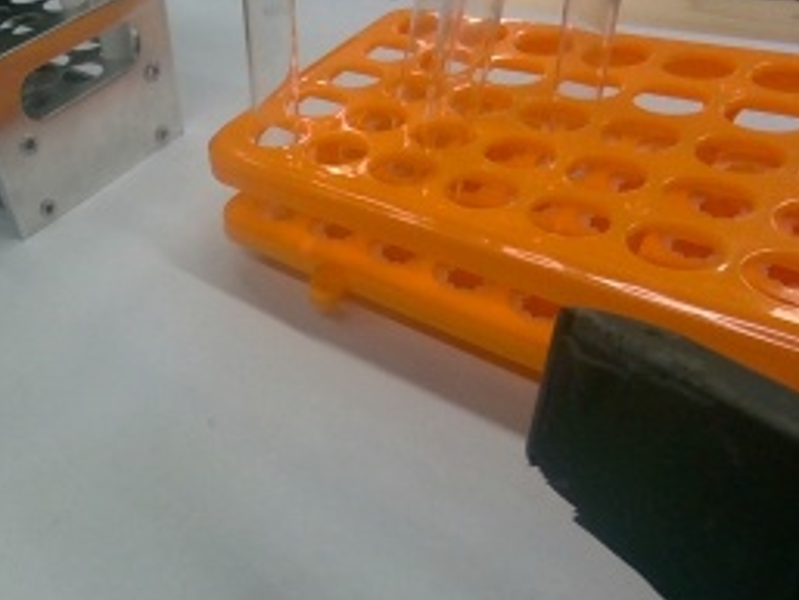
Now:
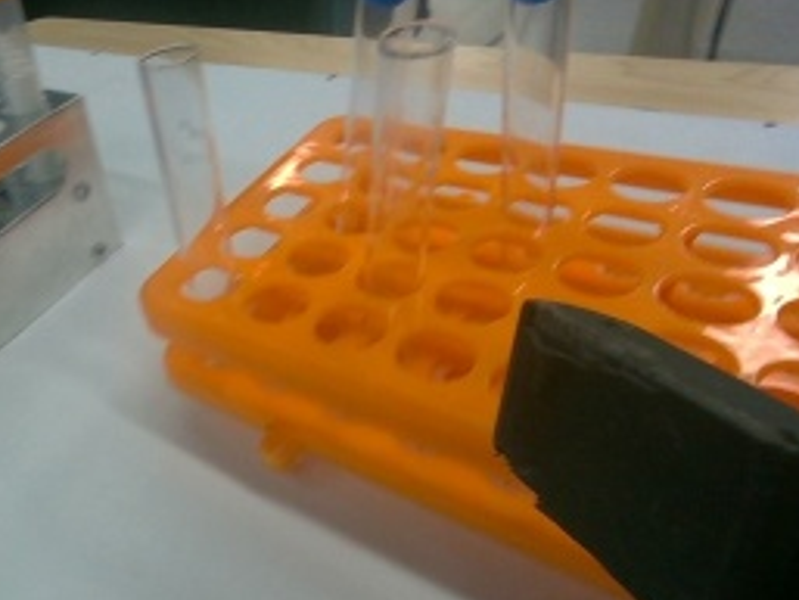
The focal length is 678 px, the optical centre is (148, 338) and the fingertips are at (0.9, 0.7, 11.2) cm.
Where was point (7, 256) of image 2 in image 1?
[81, 123]
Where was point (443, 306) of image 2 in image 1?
[492, 155]
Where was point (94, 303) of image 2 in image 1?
[154, 178]
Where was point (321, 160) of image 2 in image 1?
[387, 43]
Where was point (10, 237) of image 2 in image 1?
[85, 106]
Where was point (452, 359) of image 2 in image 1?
[497, 192]
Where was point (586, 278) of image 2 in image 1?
[628, 138]
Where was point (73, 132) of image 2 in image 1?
[150, 10]
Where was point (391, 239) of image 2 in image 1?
[447, 105]
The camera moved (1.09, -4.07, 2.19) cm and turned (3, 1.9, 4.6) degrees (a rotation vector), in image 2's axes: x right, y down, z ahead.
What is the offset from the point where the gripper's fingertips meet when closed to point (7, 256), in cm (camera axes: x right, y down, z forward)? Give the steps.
Same point in image 1: (81, 123)
Lens distortion: small
Without the rotation = (81, 123) rotated by (-3, -1.9, -4.6) degrees = (44, 167)
Parallax in y = 167 − 256 = -89 px
Pixels from centre = 167 − 338 = -171 px
Depth = (focal length × move down − pixels from centre × move ahead) ÷ parallax = (678 × (-4.07) − (-171) × 2.19) ÷ (-89) = (-2759.46 − (-374.49)) ÷ (-89) = -2384.97 ÷ (-89) = 26.8 cm
Right of the camera = (x − centre x) × depth ÷ focal length = (7 − 148) × 26.8 ÷ 678 = -5.6 cm
Down from the camera = (y − centre y) × depth ÷ focal length = (256 − 338) × 26.8 ÷ 678 = -3.2 cm
Offset = (right, down, depth) − fingertips = (-5.6, -3.2, 26.8) − (0.9, 0.7, 11.2) = (-6.5, -3.9, 15.6) cm
Would the fingertips close on that exact spot? no
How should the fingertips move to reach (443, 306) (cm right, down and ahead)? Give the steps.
Same point in image 1: (492, 155)
Lens distortion: small
Without the rotation = (492, 155) rotated by (-3, -1.9, -4.6) degrees = (446, 170)
Parallax in y = 170 − 306 = -136 px
Pixels from centre = 170 − 338 = -168 px
Depth = (focal length × move down − pixels from centre × move ahead) ÷ parallax = (678 × (-4.07) − (-168) × 2.19) ÷ (-136) = (-2759.46 − (-367.92)) ÷ (-136) = -2391.54 ÷ (-136) = 17.6 cm
Right of the camera = (x − centre x) × depth ÷ focal length = (443 − 148) × 17.6 ÷ 678 = 7.7 cm
Down from the camera = (y − centre y) × depth ÷ focal length = (306 − 338) × 17.6 ÷ 678 = -0.8 cm
Offset = (right, down, depth) − fingertips = (7.7, -0.8, 17.6) − (0.9, 0.7, 11.2) = (6.8, -1.5, 6.4) cm
Would the fingertips close on that exact spot? no
